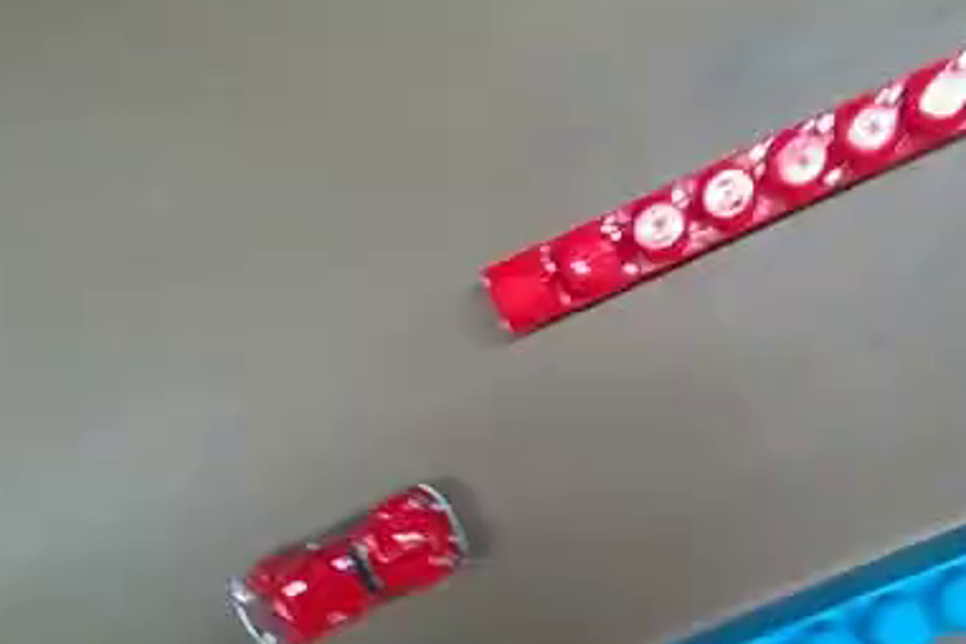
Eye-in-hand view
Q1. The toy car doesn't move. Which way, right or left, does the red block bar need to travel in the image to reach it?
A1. Left.

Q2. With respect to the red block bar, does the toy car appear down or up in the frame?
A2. Down.

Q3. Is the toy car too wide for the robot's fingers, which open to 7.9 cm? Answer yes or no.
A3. No.

